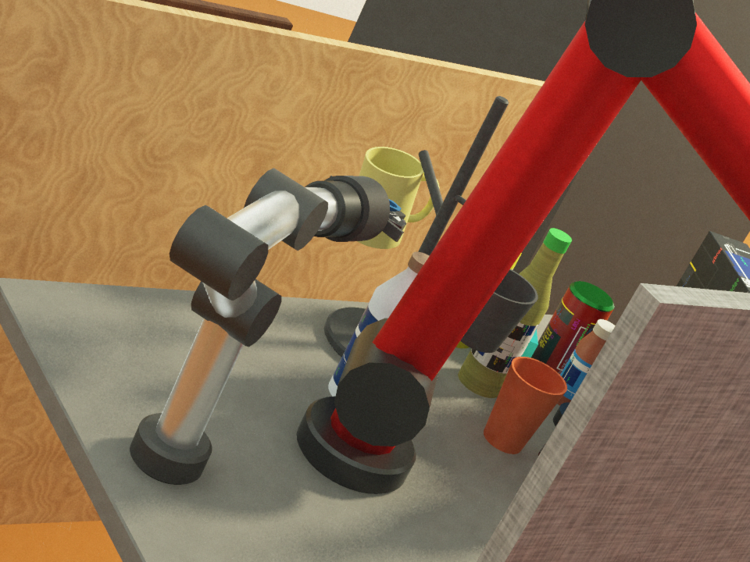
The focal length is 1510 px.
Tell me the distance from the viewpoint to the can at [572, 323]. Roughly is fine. 2.0 metres
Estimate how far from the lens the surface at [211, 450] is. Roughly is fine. 1.5 metres
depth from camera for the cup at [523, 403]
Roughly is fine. 1.8 metres
